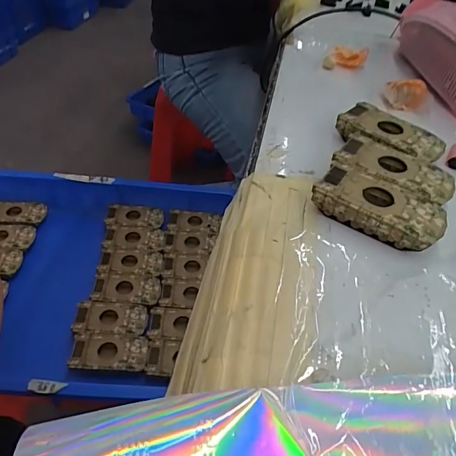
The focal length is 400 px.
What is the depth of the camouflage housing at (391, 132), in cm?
39.3
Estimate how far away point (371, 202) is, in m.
0.309
